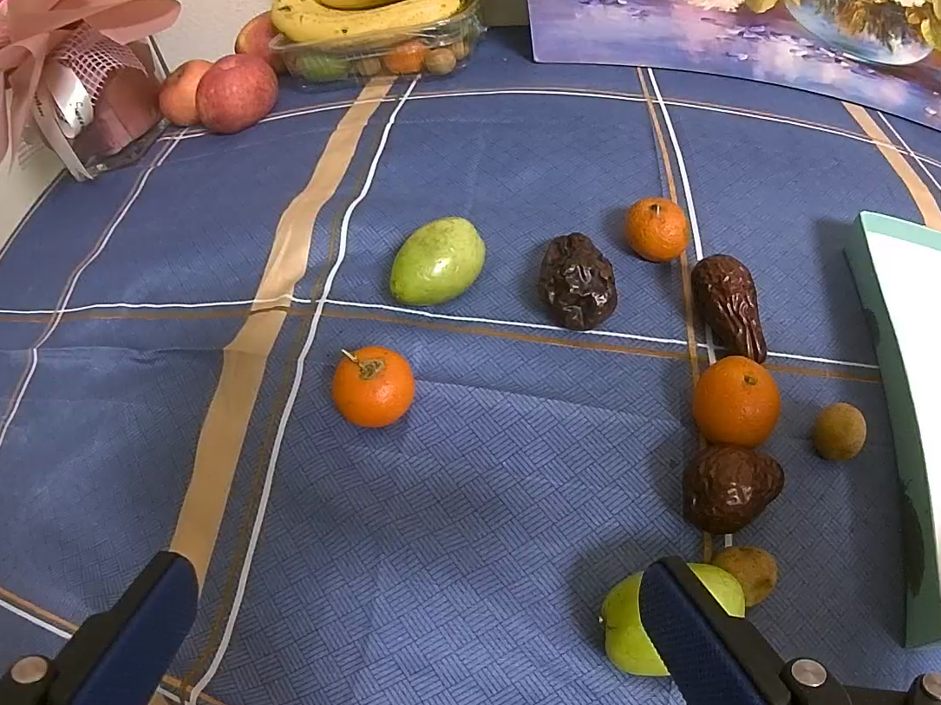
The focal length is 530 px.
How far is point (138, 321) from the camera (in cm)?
31.1
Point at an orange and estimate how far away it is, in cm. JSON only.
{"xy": [735, 394], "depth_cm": 17.9}
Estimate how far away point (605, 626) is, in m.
0.159
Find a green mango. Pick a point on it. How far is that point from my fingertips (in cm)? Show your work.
Where the fingertips would meet: pixel (411, 537), depth ≈ 13.1 cm
Green mango: pixel (436, 264), depth ≈ 24.5 cm
Forward = object depth - fingertip depth = 24.5 - 13.1 = 11.4 cm
Right of the fingertips ≈ 1.1 cm
Down from the fingertips ≈ -9.8 cm
Total distance = √(forward² + right² + down²) = √(11.4² + 1.1² + (-9.8)²) = 15.1 cm
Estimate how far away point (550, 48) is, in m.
0.370
